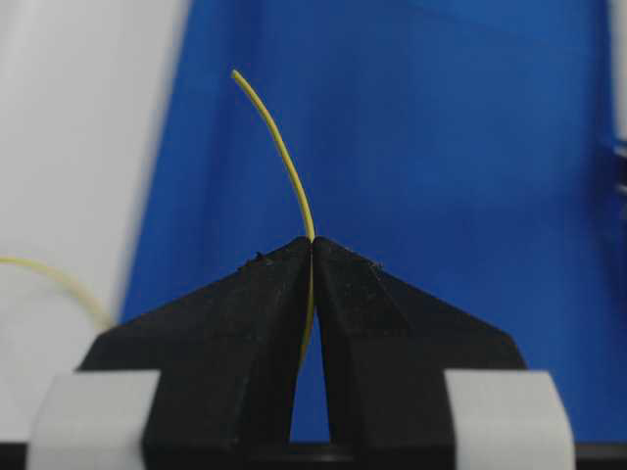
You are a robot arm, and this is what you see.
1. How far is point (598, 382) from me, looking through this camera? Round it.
38 centimetres
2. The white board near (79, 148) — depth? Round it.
32 centimetres
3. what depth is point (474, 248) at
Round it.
37 centimetres
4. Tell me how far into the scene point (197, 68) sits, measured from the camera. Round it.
36 centimetres
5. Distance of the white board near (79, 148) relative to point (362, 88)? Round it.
17 centimetres
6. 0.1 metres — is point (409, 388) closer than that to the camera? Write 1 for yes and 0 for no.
1
